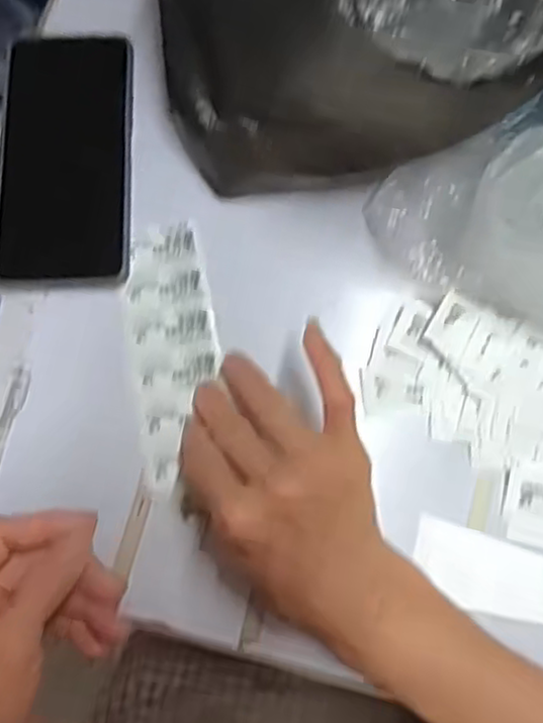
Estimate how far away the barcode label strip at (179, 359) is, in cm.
41.0
